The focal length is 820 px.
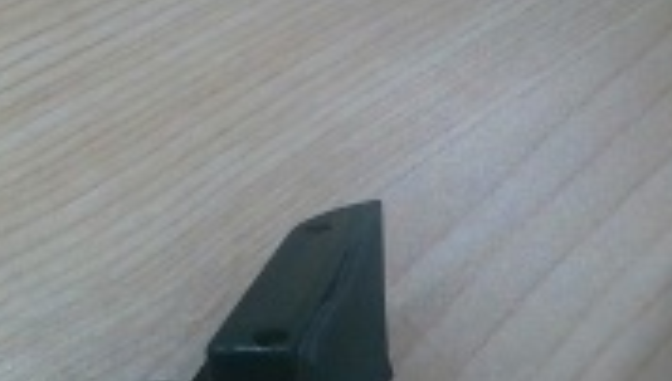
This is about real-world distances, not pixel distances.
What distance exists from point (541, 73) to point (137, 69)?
0.06 m

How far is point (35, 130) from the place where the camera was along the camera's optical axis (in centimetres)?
13.2

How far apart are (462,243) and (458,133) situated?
0.02 m

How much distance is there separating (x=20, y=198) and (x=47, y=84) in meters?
0.02

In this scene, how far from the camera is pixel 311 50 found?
139 mm

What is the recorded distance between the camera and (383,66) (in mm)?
137

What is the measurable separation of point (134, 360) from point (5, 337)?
0.02 metres

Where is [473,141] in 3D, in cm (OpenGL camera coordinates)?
(2.2, 0.8, -12.8)

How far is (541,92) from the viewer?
0.434 ft

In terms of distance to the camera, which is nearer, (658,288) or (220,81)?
(658,288)

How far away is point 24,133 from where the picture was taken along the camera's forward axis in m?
0.13

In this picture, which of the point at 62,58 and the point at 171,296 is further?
the point at 62,58

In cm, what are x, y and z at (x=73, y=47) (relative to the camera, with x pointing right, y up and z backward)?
(-4.0, 2.2, -14.1)

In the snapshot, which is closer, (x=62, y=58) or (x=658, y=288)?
(x=658, y=288)

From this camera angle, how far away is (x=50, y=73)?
0.453 ft

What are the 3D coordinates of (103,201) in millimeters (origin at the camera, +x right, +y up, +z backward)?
(-32, -2, -125)

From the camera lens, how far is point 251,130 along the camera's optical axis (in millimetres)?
131

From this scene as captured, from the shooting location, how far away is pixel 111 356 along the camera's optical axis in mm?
112

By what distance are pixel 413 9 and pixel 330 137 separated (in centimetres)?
3.0

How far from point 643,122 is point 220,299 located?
0.07 meters

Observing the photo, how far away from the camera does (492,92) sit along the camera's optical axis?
0.436 feet
